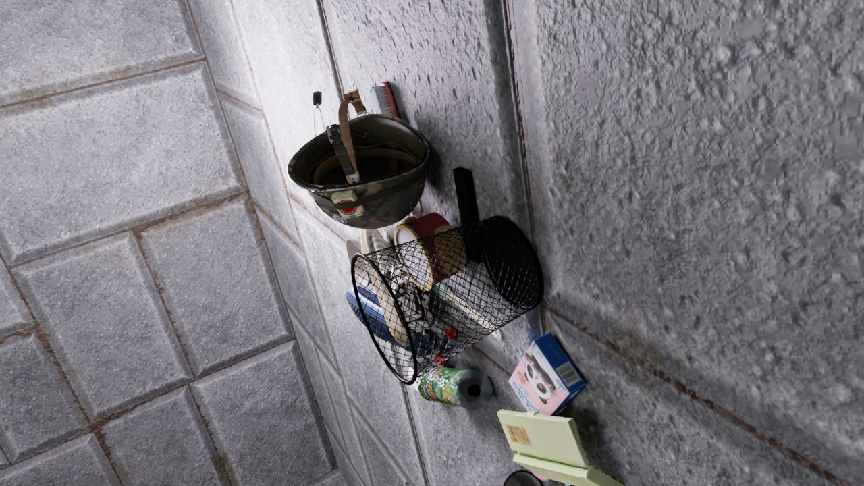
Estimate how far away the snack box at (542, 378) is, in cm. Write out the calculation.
Endpoints: (531, 342), (572, 400)
Real span ≈ 10.3 cm
Apparent span = √((572 - 531)² + (400 - 342)²) = 71 px
Focal length ≈ 620 px
Distance from the camera = focal length · real span / apparent span = 620 · 10.3 / 71 = 89.9 cm
